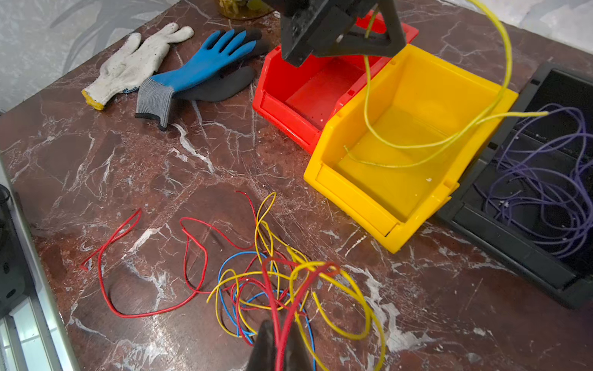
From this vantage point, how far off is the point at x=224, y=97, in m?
Looks like 0.39 meters.

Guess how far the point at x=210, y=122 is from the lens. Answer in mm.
Roughly 377 millimeters.

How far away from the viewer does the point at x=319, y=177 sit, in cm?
Close to 28 centimeters.

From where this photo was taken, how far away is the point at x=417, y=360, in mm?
Somewhere near 241 millimeters.

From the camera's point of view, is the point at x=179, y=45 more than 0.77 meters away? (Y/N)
N.

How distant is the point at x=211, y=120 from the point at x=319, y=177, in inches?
Around 8 inches, point to point.

